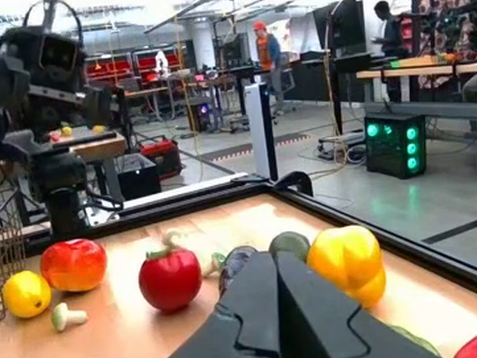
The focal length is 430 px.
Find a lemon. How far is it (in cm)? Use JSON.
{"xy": [25, 289], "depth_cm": 49.7}
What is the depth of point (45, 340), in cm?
46.2
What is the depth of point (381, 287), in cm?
42.7
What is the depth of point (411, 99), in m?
3.47
